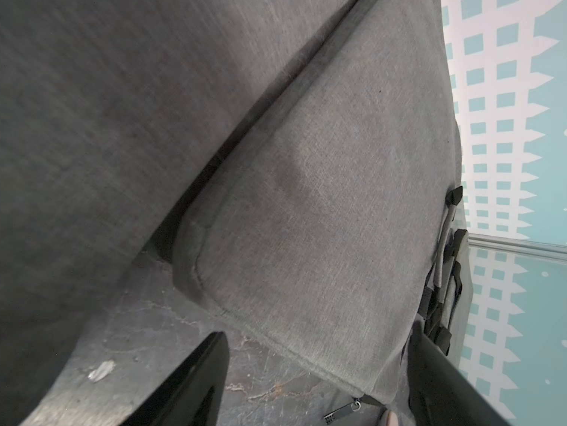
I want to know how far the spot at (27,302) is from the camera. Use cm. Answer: Approx. 7.3 centimeters.
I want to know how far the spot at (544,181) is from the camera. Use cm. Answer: Approx. 53.3 centimeters.
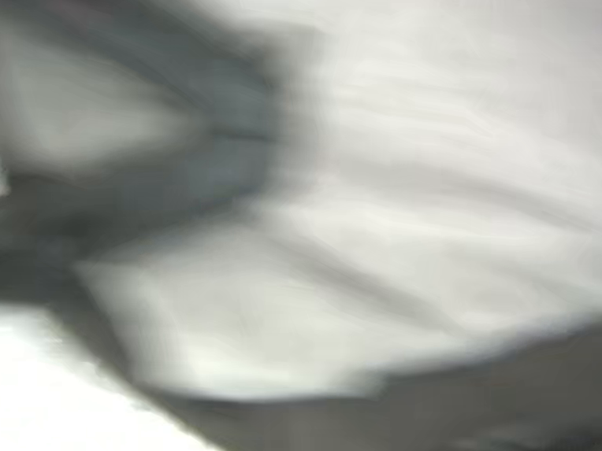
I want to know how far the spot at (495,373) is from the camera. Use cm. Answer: Approx. 9.8 centimeters.
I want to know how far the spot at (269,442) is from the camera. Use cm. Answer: Approx. 11.2 centimeters.
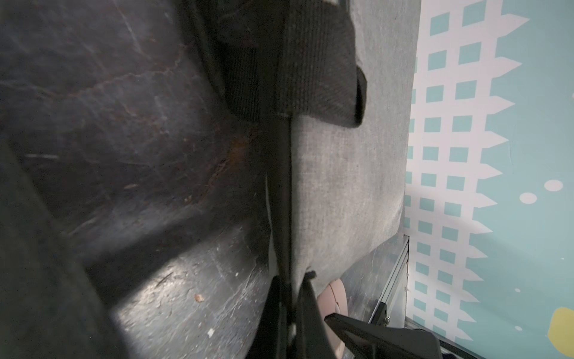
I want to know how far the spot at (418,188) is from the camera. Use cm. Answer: Approx. 49.4 centimeters.
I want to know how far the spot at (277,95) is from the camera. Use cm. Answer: Approx. 7.1 centimeters.
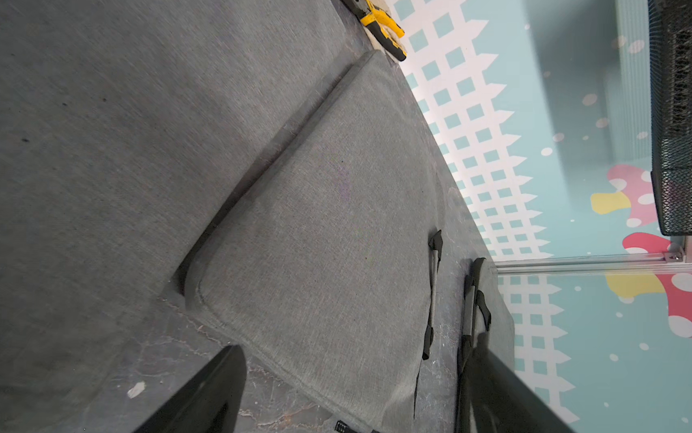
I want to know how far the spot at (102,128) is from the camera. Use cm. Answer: Approx. 14.0 centimeters.
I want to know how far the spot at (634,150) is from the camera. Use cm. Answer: Approx. 54.0 centimeters.
